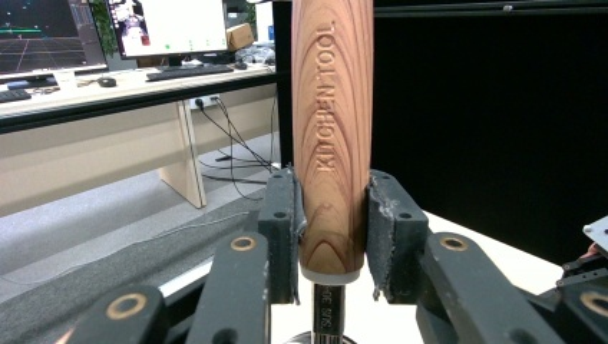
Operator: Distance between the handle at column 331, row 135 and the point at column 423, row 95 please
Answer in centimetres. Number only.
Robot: 115.0
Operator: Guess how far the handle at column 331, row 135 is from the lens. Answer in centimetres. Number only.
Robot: 9.2
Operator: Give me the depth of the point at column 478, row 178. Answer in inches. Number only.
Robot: 41.7
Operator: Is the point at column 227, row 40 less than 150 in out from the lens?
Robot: Yes
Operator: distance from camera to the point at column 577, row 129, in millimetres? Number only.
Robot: 843
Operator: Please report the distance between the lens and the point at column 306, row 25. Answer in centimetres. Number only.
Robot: 8.9
